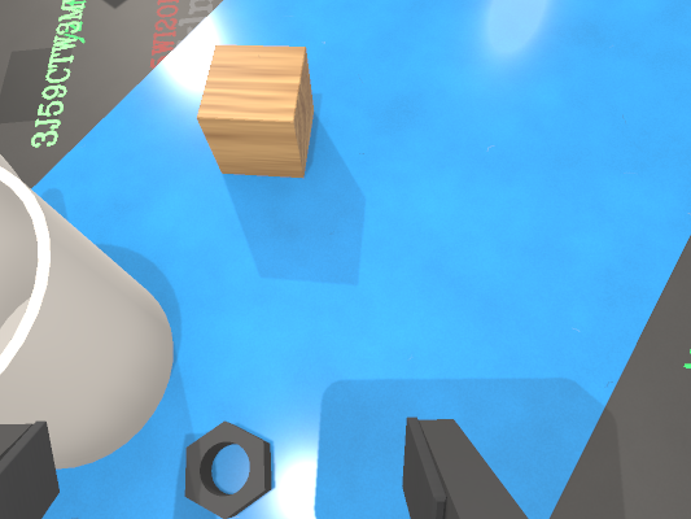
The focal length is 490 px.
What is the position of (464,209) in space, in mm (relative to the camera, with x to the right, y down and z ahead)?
(49, -20, 204)

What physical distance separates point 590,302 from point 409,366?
7.2 cm

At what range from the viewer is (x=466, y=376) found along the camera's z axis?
0.579 feet

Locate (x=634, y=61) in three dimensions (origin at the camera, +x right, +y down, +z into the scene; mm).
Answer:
(132, -90, 233)

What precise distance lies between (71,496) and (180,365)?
5.7cm

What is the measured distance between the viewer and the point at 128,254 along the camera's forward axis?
0.200 meters

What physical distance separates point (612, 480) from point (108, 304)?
168mm

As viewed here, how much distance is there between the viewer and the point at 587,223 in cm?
20.0

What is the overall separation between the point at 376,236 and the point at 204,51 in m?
0.135

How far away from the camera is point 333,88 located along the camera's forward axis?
233mm

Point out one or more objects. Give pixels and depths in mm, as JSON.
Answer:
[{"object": "cube", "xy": [258, 109], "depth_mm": 182}, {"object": "nut", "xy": [202, 470], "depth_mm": 156}]

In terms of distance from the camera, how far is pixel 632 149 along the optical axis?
0.214m

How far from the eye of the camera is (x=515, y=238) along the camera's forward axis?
7.81 inches

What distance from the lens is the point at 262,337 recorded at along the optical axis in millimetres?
184

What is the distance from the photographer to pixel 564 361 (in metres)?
0.178
